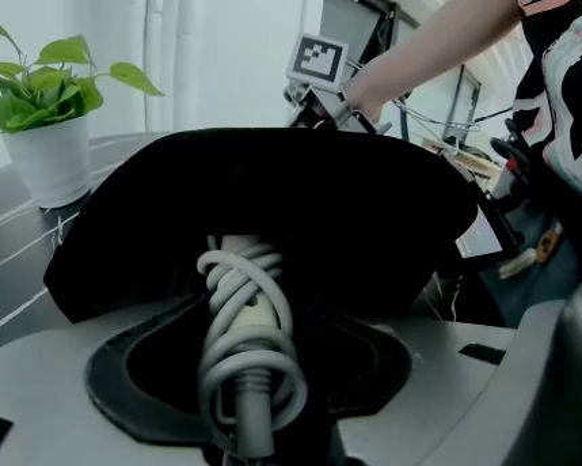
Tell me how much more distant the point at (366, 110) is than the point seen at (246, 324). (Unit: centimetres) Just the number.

15.2

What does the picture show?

It shows a close view of a coiled grey cable and a large black shape, with a potted plant on the left and part of a person handling equipment on the right.

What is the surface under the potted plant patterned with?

It is dark with thin white lines running across it, like marble veins.

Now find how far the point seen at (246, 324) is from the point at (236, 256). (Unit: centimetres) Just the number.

3.1

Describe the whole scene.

A large black shape fills the middle of the view, with a coiled grey cable wrapped around something in front of it. A leafy plant in a white pot sits on a dark surface at the left. At the right, a person in a patterned top reaches an arm toward a device with a black-and-white square marker, with more equipment and cables behind.

